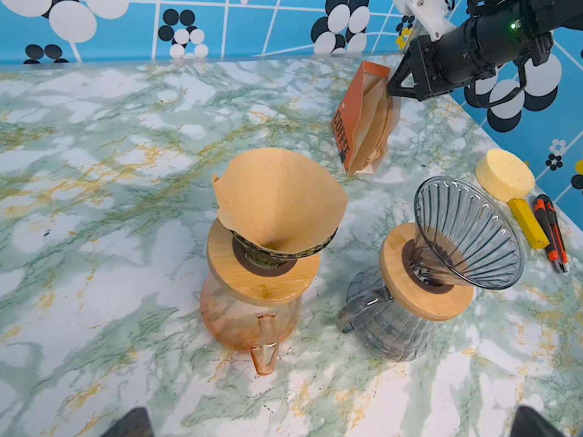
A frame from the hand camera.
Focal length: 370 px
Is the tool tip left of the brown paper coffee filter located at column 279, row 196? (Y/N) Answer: N
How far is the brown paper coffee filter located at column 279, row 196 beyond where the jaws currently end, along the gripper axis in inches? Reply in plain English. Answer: 9.1 inches or so.
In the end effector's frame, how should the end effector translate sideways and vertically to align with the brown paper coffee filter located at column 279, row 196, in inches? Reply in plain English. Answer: The gripper should go 1.6 inches left and 1.7 inches down.
